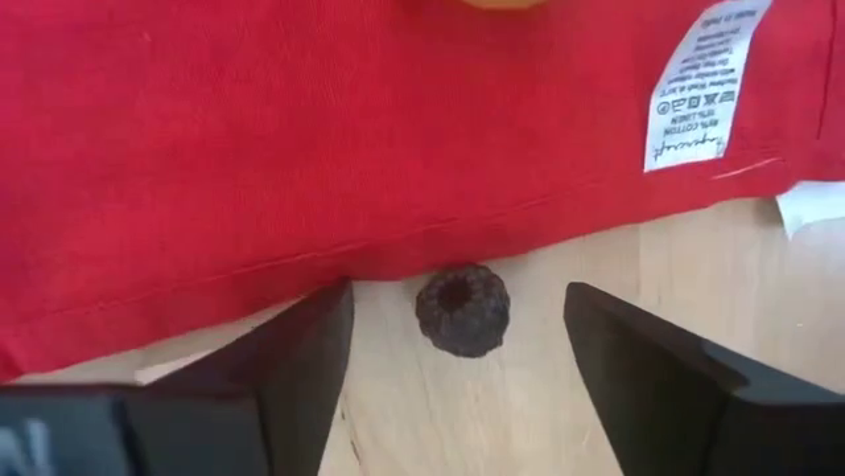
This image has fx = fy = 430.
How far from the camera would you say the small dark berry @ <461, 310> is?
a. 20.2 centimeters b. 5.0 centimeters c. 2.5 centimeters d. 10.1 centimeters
d. 10.1 centimeters
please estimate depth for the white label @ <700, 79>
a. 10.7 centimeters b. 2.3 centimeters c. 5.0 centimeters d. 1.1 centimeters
a. 10.7 centimeters
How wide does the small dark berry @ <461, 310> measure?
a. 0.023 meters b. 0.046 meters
a. 0.023 meters
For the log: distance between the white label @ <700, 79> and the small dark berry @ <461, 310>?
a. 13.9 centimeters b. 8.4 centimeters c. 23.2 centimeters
b. 8.4 centimeters
